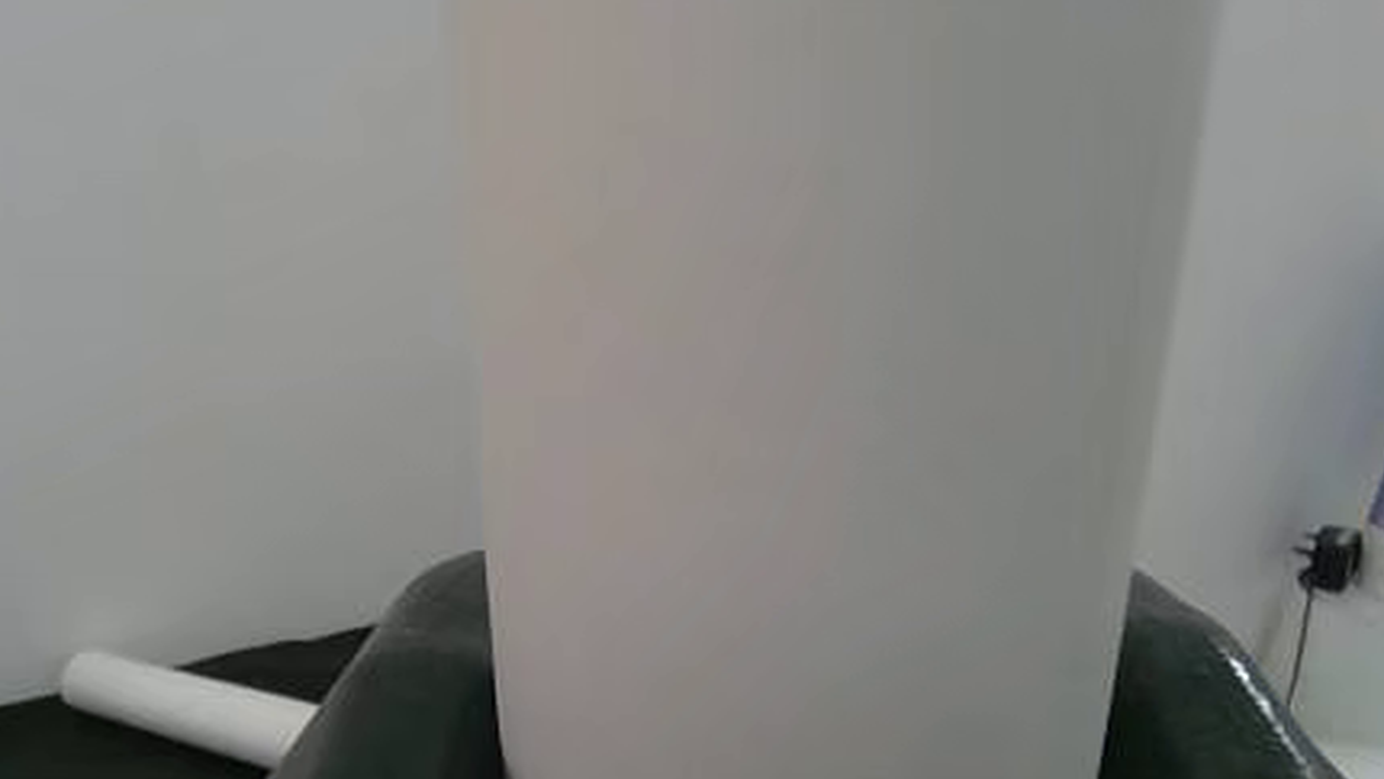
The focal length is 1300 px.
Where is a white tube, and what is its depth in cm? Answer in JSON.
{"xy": [848, 320], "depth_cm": 5.4}
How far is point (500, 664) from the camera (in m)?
0.066
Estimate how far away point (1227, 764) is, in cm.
6.2
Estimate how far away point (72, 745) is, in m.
0.564
